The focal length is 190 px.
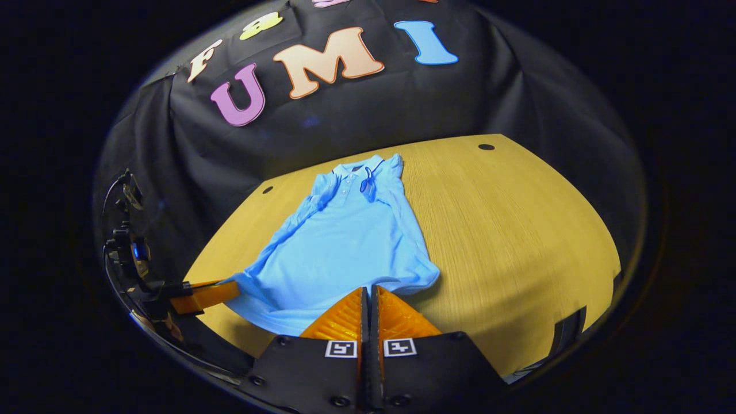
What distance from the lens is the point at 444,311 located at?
0.182 metres

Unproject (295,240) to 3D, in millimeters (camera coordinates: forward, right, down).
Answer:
(369, -156, 70)

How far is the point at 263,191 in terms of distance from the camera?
0.688 metres

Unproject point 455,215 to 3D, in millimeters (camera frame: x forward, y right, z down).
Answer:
(305, 156, 9)

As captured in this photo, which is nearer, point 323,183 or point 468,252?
point 468,252

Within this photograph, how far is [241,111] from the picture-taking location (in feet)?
1.619

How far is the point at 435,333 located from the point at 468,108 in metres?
0.766

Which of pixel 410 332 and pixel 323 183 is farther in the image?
pixel 323 183

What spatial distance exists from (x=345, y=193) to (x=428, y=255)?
0.286 meters

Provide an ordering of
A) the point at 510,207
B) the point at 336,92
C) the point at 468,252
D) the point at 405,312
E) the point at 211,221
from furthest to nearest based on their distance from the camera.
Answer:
1. the point at 211,221
2. the point at 336,92
3. the point at 510,207
4. the point at 468,252
5. the point at 405,312

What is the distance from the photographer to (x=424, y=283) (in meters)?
0.208

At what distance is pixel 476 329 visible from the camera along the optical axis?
146 millimetres

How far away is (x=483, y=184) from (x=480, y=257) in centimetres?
21.2

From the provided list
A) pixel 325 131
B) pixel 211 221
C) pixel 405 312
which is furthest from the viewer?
pixel 211 221

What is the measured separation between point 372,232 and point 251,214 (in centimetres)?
47.2

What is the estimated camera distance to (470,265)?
221 millimetres

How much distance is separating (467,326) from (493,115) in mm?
814

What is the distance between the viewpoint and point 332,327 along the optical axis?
85mm

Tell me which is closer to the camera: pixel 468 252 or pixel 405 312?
pixel 405 312

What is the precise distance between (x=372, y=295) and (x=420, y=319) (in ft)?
0.145

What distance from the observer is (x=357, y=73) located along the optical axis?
454mm

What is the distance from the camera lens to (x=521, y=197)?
0.281 meters

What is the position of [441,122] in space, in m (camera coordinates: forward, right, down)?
(0.576, 0.273, -0.377)
